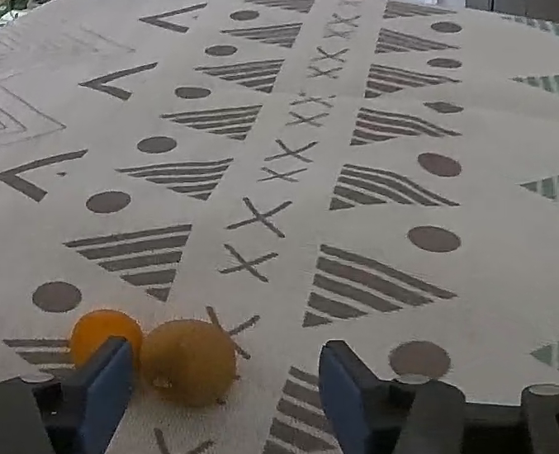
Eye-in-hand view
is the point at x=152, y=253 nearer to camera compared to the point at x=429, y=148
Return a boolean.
True

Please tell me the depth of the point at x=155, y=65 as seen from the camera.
Roughly 33.1 cm

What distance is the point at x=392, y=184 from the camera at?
Roughly 23.8 cm

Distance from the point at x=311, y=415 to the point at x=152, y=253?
Roughly 8.4 cm

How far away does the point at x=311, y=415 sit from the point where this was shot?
Roughly 17.3 cm

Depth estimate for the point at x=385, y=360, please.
Roughly 18.5 cm

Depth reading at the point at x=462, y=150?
Roughly 25.4 cm

